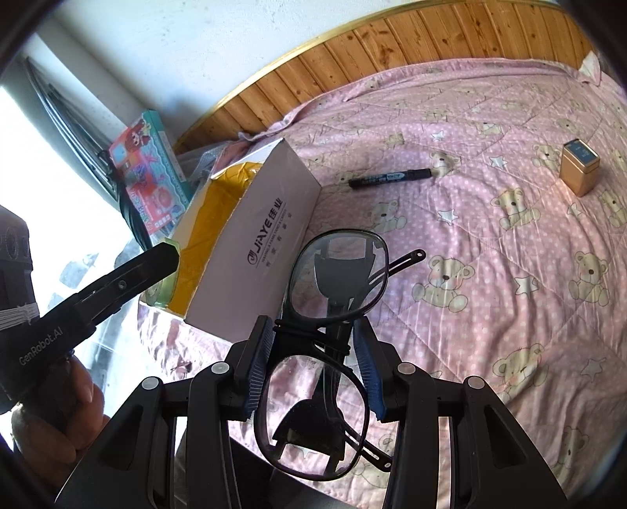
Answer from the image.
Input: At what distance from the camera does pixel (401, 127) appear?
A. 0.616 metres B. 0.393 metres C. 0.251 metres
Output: B.
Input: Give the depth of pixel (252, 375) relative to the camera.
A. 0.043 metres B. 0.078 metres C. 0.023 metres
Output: B.
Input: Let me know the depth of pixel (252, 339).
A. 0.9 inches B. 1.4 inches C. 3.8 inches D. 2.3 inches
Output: C.
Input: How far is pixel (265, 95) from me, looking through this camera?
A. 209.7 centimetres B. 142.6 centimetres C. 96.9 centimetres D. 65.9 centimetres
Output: D.
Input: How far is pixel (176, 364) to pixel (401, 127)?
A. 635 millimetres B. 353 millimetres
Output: A.
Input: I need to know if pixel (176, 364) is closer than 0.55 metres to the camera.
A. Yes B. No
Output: A.
